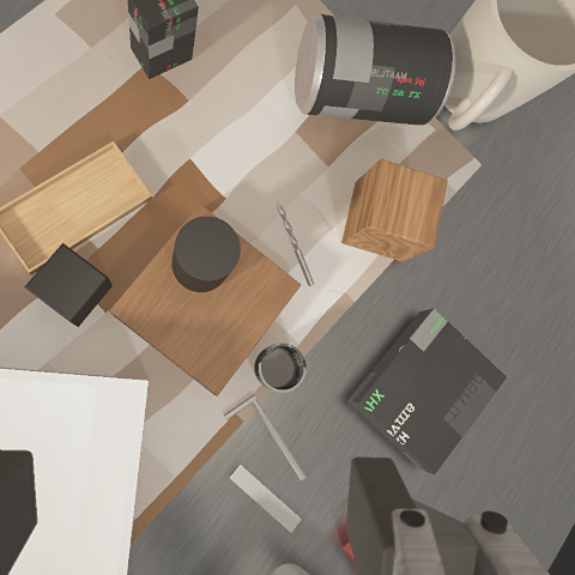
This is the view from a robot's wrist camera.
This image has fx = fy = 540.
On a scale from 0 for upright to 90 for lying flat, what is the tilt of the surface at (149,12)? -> 89 deg
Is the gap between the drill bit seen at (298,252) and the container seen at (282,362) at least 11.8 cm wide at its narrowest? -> No
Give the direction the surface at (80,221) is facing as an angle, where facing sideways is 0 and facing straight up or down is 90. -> 90 deg
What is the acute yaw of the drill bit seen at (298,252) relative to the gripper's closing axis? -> 67 deg
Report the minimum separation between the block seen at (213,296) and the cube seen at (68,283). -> 1.2 cm
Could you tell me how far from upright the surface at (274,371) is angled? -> 90 deg
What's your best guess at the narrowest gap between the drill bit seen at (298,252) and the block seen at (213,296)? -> 1.1 cm
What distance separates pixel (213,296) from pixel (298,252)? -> 8.3 cm
